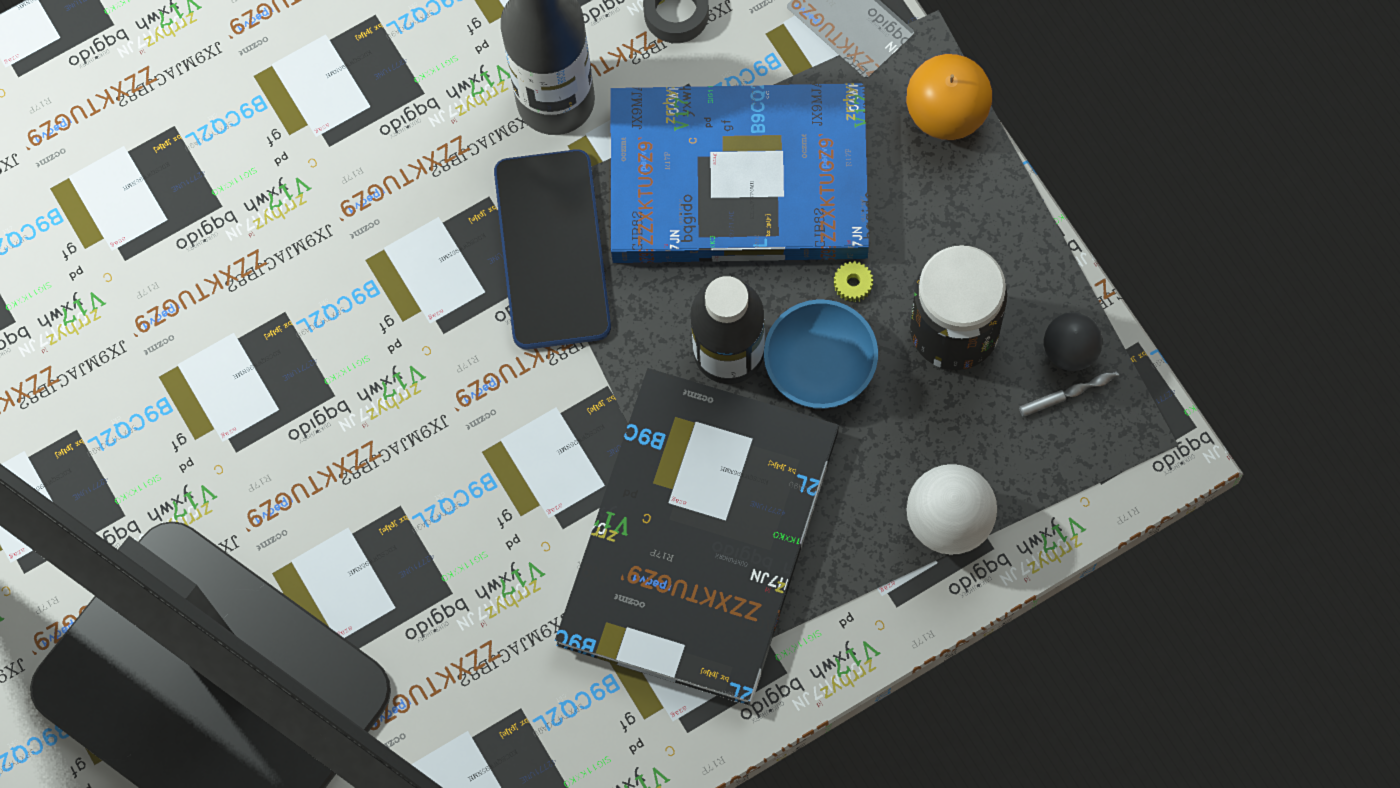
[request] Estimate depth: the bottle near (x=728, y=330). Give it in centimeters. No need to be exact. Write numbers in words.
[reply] Two hundred twelve centimetres
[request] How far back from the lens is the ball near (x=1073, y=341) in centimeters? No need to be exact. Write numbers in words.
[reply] Two hundred seventeen centimetres
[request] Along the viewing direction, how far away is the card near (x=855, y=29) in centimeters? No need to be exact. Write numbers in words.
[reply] Two hundred twenty-nine centimetres
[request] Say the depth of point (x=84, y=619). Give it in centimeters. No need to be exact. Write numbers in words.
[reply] Two hundred sixteen centimetres
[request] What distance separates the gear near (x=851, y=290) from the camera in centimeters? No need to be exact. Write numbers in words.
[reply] Two hundred twenty-two centimetres
